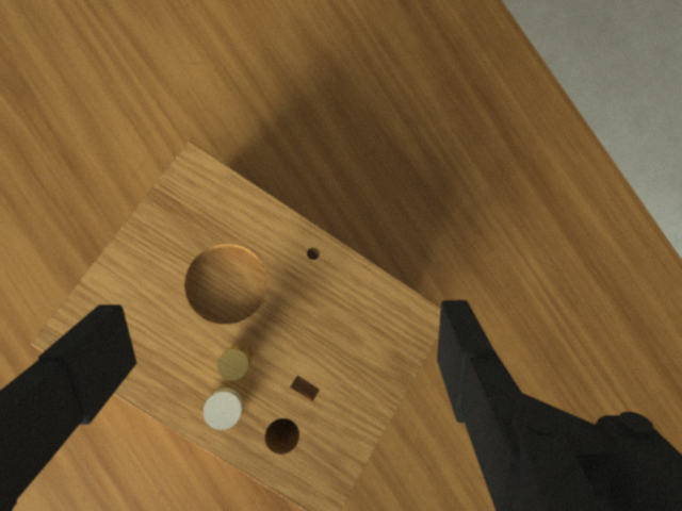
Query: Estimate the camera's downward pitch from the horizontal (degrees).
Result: 79°
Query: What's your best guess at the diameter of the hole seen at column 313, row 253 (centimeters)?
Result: 0.6 cm
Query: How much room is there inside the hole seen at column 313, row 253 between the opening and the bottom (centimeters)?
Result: 1.2 cm
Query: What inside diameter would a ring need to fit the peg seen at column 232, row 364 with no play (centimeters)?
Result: 1.2 cm
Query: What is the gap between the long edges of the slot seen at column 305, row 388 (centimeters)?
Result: 0.6 cm
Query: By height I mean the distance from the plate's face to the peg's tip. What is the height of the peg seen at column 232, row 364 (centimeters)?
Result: 3.0 cm
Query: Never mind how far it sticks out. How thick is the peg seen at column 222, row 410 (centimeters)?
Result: 1.6 cm
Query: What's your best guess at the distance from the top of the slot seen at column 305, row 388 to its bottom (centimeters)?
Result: 0.7 cm
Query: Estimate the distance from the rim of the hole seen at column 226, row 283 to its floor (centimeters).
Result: 0.8 cm
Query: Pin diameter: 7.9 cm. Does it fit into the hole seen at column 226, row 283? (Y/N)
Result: N
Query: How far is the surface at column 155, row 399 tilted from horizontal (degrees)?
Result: 0°
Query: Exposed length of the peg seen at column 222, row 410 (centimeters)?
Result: 0.9 cm
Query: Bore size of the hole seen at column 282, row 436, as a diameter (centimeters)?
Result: 1.6 cm
